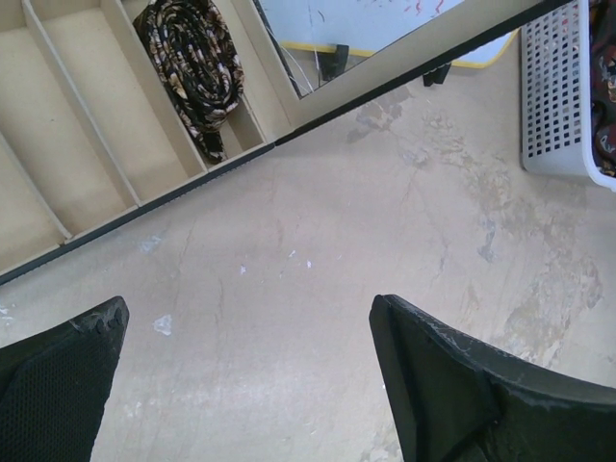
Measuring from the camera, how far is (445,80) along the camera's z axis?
0.536 meters

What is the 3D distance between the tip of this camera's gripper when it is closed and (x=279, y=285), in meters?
0.252

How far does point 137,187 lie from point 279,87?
0.478 ft

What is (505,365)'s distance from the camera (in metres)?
0.089

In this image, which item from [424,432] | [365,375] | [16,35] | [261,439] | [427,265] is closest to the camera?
[424,432]

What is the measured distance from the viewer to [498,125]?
58.4 cm

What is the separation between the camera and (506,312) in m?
0.568

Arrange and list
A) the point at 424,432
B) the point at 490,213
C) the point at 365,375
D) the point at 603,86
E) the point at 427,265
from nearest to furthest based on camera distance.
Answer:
the point at 424,432 → the point at 365,375 → the point at 427,265 → the point at 490,213 → the point at 603,86

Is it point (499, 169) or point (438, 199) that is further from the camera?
point (499, 169)

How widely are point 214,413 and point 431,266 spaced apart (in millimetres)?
296

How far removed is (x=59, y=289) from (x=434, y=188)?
16.30 inches

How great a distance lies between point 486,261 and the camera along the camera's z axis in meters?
0.554

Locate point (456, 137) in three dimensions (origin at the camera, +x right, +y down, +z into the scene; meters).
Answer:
(0.187, -0.119, 0.539)

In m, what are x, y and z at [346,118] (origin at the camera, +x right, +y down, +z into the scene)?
(0.041, -0.121, 0.451)

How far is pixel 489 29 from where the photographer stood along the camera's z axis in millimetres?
211

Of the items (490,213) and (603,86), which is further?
(603,86)

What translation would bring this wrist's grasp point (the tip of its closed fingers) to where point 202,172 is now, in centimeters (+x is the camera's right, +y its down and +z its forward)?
(-6.4, -7.2, 17.0)

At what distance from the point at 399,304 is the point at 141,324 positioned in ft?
0.851

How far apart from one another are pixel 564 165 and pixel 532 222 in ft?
0.333

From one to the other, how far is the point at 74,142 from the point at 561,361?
2.251 ft

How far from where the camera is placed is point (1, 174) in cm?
28.1

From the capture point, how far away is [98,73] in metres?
0.322

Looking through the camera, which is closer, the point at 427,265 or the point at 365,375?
the point at 365,375

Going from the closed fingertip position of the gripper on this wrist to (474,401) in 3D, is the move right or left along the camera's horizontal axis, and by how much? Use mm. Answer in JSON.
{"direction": "right", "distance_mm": 52}

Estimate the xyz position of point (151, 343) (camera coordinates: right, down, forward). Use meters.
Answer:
(-0.130, 0.093, 0.334)

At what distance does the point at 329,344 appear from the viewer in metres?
0.423

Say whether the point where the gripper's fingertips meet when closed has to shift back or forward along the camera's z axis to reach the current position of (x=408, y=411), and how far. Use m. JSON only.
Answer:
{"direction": "back", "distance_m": 0.020}
